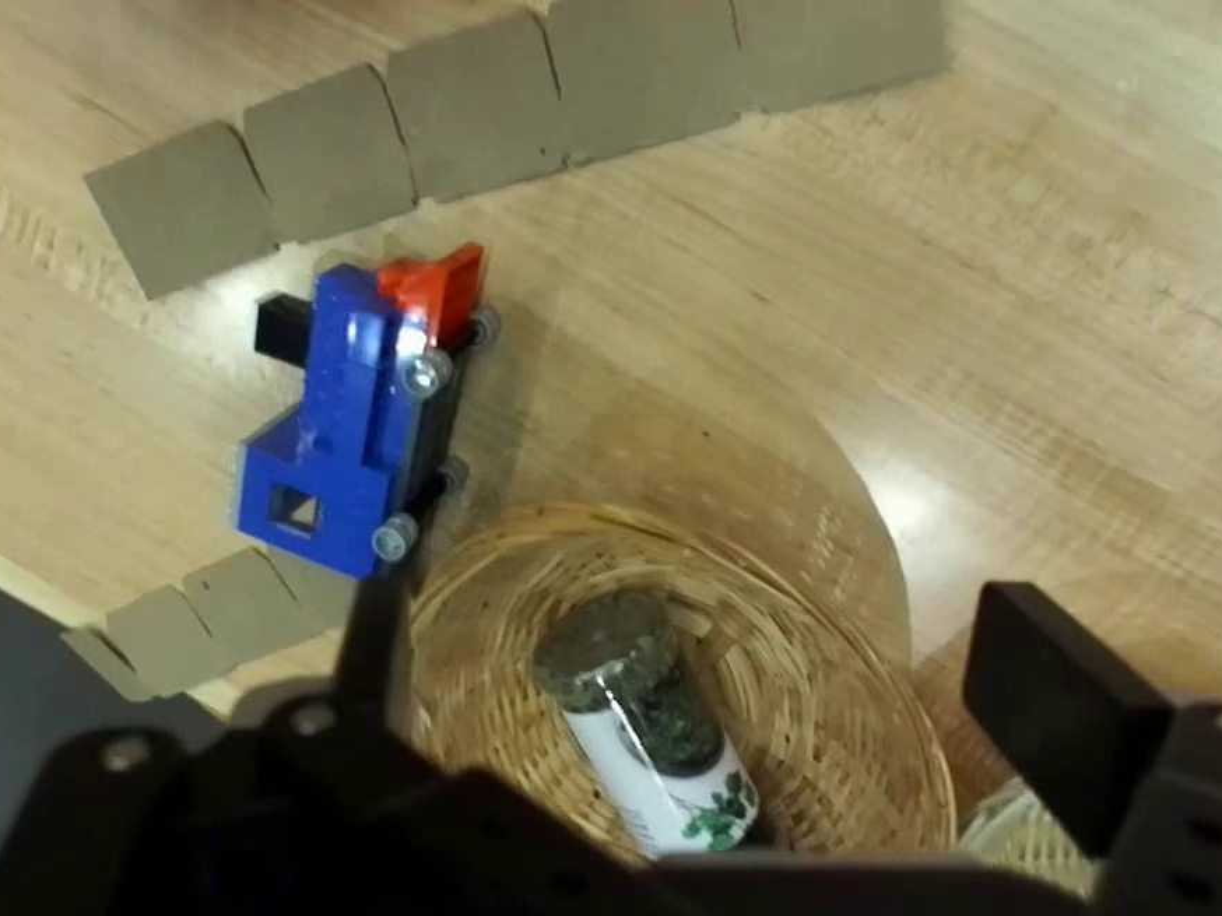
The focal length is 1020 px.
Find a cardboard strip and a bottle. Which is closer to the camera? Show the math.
Cardboard strip: pixel (473, 81), depth ≈ 29.9 cm
Bottle: pixel (608, 669), depth ≈ 33.0 cm
Compare the depths: 29.9 < 33.0
Answer: cardboard strip
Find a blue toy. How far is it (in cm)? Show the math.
Pixel: (341, 459)
Edges: (344, 572), (385, 267)
Span in pixels = √((385 - 344)² + (572 - 267)²) = 308 px
Real span ≈ 9.6 cm
Depth = focal length × real span / span in pixels = 1020 × 9.6 / 308 = 31.8 cm
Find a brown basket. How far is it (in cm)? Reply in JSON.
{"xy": [820, 715], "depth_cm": 36.1}
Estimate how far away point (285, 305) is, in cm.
32.1
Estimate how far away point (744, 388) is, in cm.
32.4
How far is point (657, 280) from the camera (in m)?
0.315
